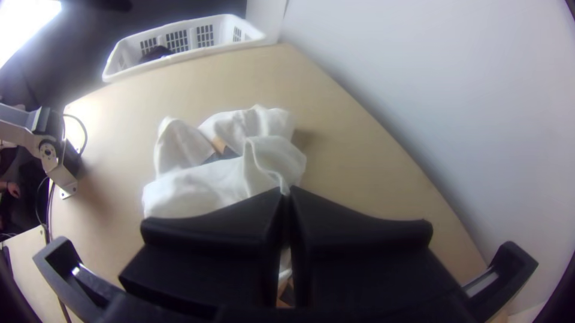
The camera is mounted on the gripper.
> Is the surface at [362, 103] nearer the camera than the surface at [327, 110] is?
No.
> The surface at [282, 80] or the surface at [176, 8], farther from camera?
surface at [176, 8]
> If I'm looking through this camera, how far away is the surface at [449, 177] in meters? Leave out the unit.
0.478
> How distant is the surface at [282, 80] from the surface at [176, 8] in meters? Leave out the unit.
1.189
> Which one's further back, the surface at [459, 79] or the surface at [446, 108]?
surface at [446, 108]
> Can you estimate how far the surface at [449, 177] is from the surface at [446, 108] in meters? Leave out the unit.
0.213
> How far apart, point to point, are the surface at [362, 103] and the surface at [459, 79] in meters? Leave out the unit.
0.383
